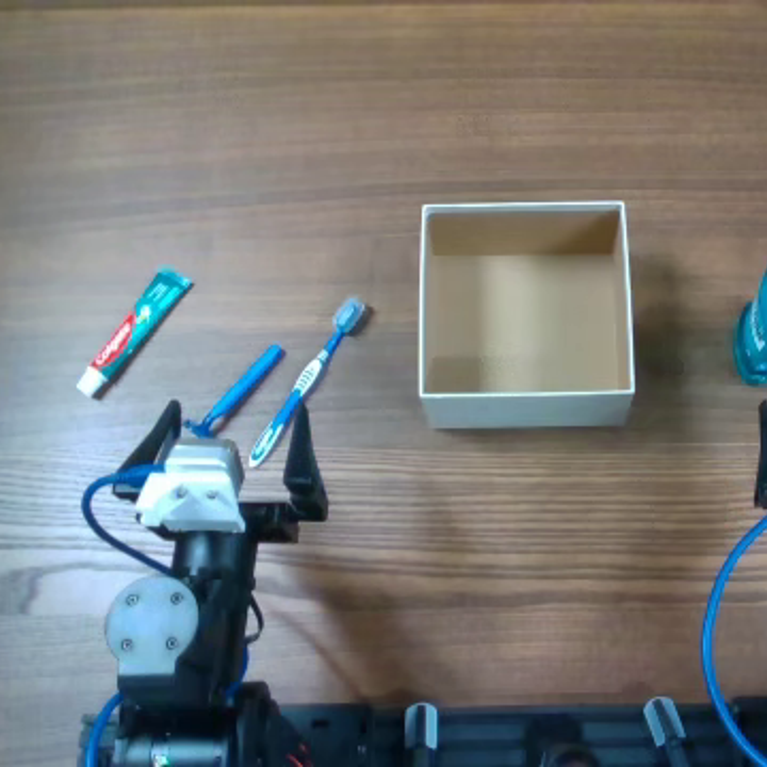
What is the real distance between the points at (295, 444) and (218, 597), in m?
0.121
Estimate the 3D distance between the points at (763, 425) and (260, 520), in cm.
37.6
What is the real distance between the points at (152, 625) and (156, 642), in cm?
1.1
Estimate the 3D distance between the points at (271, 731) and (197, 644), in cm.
13.8
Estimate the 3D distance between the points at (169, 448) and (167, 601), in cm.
18.4
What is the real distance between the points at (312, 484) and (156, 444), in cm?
12.4
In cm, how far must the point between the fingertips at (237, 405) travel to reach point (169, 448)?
6.1
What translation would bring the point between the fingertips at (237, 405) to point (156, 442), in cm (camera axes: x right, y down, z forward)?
-4.9, 2.6, -3.6
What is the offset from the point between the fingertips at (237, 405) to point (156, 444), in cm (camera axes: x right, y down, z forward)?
-4.9, 2.7, -3.6
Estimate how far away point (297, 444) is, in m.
0.716
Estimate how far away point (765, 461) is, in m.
0.736
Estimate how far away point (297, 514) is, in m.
0.740
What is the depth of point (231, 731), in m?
0.629
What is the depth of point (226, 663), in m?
0.657
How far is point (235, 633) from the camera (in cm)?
66.9
